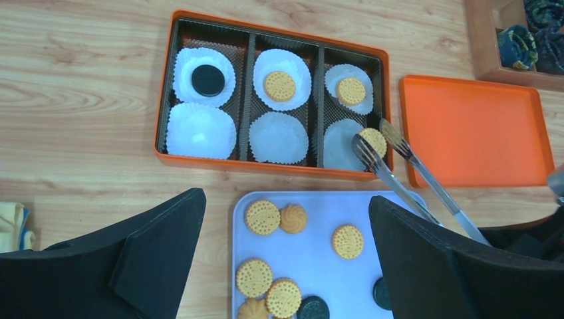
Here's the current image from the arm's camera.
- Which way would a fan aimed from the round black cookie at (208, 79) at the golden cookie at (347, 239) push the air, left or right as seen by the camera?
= right
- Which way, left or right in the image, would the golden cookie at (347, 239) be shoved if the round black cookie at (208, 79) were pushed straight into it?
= right
